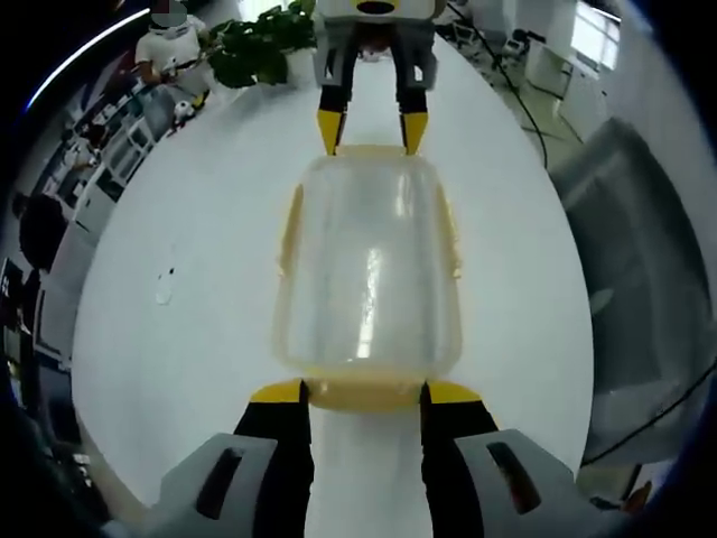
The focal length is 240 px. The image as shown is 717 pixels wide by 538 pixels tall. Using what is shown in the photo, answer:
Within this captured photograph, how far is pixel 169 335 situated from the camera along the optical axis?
0.778 feet

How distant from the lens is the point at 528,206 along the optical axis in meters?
0.258

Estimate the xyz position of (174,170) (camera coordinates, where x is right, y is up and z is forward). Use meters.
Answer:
(-0.475, 0.247, 0.414)

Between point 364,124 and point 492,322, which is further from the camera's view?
point 364,124

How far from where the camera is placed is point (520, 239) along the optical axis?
24.0 centimetres

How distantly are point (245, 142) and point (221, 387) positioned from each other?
0.435 meters

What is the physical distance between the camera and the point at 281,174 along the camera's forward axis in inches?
12.81

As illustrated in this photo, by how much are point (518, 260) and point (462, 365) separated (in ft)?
0.443

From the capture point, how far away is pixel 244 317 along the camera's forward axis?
0.781 feet

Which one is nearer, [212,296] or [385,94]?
[212,296]

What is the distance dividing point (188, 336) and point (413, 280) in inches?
11.01

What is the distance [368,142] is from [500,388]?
14.48 inches

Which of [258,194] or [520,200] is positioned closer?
[520,200]

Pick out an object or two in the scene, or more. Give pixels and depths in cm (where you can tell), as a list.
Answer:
- green leafy plant (261, 45)
- yellow latch (364, 393): 11.0 cm
- round white worktop (202, 280): 26.5 cm

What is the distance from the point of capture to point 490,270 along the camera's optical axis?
23.0cm

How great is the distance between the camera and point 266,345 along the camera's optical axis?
22.3 centimetres

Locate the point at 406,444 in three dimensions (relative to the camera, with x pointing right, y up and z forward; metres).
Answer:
(0.038, -0.158, 0.171)

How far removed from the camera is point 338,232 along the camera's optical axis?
229 mm
